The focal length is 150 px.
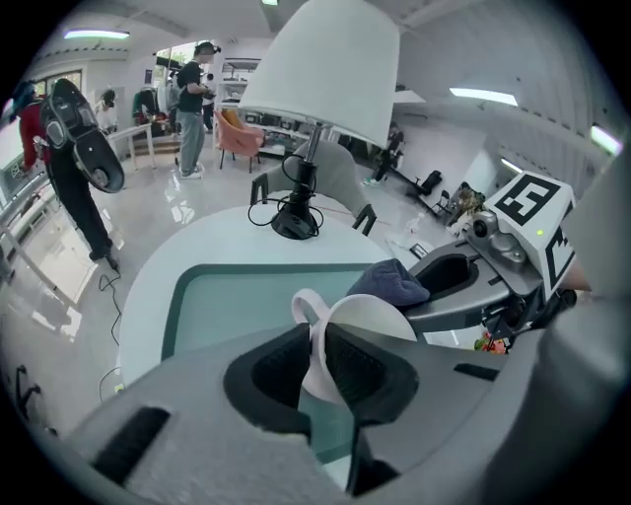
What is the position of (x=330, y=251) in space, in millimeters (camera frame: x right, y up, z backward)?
(30, 1, -291)

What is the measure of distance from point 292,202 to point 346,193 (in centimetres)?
52.0

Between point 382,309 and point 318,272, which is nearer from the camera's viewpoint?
point 382,309

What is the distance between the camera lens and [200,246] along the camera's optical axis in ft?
0.69

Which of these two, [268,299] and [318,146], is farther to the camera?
[318,146]

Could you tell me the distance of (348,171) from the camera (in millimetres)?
657

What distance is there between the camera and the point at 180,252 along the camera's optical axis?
7.51 inches

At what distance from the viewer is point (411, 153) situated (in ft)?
12.61

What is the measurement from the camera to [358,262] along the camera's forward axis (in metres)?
0.27

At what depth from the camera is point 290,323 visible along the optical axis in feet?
0.57

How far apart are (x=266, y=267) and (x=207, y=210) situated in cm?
148.3

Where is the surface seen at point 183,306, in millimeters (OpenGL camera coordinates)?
(-163, -68, -144)

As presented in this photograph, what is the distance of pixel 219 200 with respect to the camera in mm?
1394

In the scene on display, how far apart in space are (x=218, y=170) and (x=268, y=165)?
885 millimetres

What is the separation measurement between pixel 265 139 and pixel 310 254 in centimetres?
353.6

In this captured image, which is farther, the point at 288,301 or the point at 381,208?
the point at 381,208

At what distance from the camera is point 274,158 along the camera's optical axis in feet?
8.92
